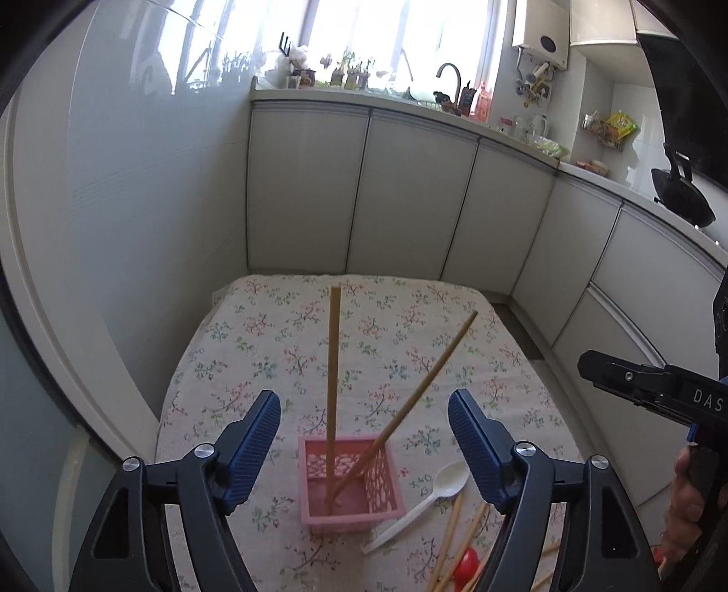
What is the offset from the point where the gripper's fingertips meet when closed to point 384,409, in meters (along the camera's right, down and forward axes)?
(0.026, 0.089, 0.243)

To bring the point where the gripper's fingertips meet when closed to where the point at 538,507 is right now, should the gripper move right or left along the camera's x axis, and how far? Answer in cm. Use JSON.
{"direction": "right", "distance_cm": 4.4}

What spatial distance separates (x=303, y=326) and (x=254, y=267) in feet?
2.346

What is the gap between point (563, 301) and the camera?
89.7 cm

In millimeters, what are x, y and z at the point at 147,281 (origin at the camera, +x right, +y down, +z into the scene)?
(-389, -69, 386)

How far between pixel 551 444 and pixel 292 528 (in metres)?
0.388

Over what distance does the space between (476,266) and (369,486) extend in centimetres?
108.2

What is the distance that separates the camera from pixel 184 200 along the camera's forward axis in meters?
0.468

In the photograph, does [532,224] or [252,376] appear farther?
[532,224]

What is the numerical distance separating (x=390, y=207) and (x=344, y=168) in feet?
0.715

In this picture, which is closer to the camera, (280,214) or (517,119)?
(280,214)

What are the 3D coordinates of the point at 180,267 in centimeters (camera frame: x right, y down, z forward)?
(-40.5, -11.4, 51.0)

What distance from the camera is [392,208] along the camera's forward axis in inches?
37.85

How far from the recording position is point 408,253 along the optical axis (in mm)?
1082

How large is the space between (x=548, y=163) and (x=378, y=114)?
2.336 ft

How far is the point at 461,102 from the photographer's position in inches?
43.71

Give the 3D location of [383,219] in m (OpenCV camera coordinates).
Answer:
(0.066, -0.368, 0.986)

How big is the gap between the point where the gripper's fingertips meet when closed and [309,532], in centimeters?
21.2

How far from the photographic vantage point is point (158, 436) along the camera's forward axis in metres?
0.248

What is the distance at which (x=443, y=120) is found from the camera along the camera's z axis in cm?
75.4

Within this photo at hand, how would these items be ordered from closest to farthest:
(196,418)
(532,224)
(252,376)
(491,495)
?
(491,495), (196,418), (252,376), (532,224)

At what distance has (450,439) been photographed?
342 millimetres

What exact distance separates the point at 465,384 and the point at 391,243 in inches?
29.00

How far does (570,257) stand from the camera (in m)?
0.851

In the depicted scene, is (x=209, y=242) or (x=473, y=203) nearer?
(x=209, y=242)

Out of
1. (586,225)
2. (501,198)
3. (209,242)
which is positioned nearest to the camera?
(209,242)

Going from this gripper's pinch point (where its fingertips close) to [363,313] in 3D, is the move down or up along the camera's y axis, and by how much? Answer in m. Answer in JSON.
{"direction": "up", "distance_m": 0.046}
